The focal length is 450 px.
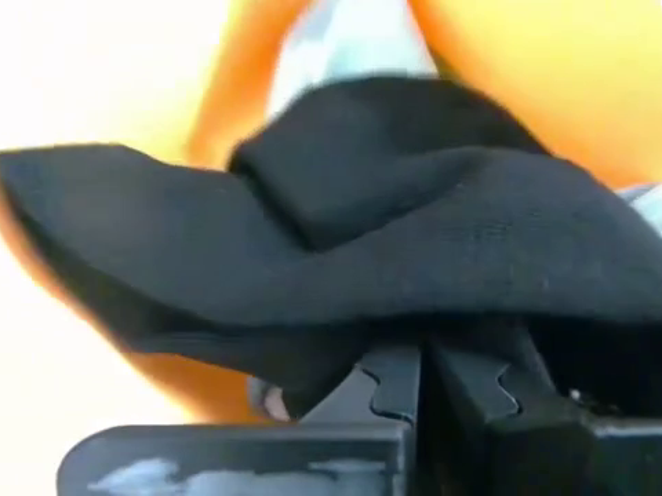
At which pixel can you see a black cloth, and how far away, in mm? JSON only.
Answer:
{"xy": [388, 234], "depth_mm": 93}

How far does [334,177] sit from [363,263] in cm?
2.8

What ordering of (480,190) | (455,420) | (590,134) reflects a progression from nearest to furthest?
1. (455,420)
2. (480,190)
3. (590,134)

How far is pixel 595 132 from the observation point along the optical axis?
4.29 inches

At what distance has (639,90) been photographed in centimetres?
9.1

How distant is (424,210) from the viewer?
3.69 inches

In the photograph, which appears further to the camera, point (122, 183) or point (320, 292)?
point (122, 183)

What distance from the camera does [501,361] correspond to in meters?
0.072

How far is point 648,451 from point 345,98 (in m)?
0.110

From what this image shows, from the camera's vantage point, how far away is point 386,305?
8.4 cm

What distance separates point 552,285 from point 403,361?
0.030 m

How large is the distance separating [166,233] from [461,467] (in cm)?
8.7

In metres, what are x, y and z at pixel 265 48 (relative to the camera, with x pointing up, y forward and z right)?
(0.063, 0.144, -0.020)

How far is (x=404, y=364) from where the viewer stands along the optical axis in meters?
0.073

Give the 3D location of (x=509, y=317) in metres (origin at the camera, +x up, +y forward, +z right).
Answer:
(-0.013, 0.079, 0.033)

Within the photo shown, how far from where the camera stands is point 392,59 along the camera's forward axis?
12.8 cm

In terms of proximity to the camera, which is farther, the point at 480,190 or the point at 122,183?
the point at 122,183

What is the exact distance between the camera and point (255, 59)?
0.146m
